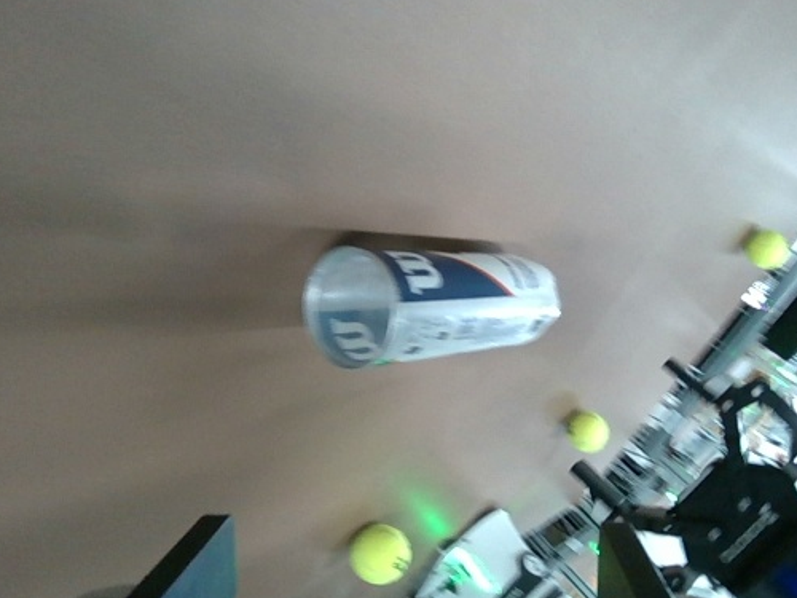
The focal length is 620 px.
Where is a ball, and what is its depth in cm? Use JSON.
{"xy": [381, 549], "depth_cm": 70.1}
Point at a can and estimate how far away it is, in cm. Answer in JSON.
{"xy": [378, 306], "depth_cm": 35.5}
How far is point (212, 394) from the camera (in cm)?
39.6
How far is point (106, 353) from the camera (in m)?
0.32
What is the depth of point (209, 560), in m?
0.14
